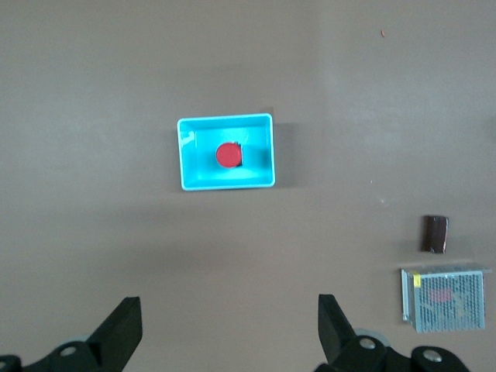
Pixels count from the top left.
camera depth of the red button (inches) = 17.6
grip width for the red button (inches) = 1.5
